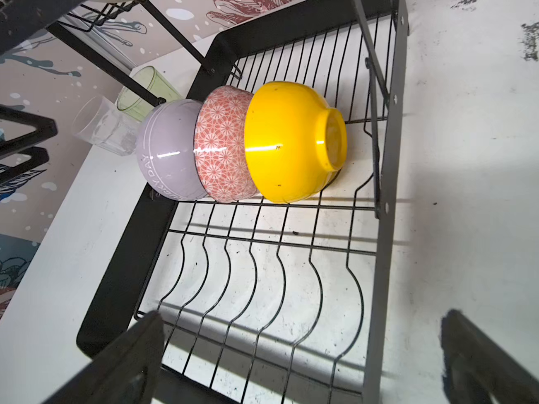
Prompt: To centre the lilac bowl near (164, 148), which direction would be counterproductive to pan, right or left?
Response: right

Prompt: If the photo were mistakenly rotated 180 degrees and then flipped left-to-right, which side of centre would the lilac bowl near (164, 148) be on, right or left?
Response: left

